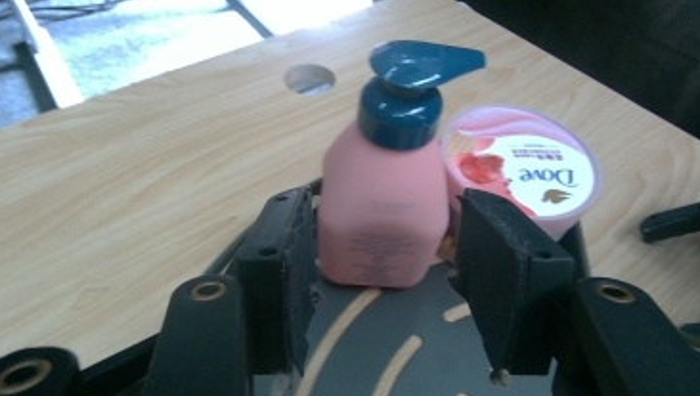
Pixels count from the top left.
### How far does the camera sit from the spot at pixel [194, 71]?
Maybe 40.2 centimeters.

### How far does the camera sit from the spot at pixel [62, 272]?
Maybe 26.1 centimeters.

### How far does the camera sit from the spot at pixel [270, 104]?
Maybe 38.0 centimeters.

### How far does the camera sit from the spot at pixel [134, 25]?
Maybe 154.4 centimeters.

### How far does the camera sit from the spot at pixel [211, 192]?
Maybe 31.0 centimeters.

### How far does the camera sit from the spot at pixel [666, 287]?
Maybe 28.4 centimeters.

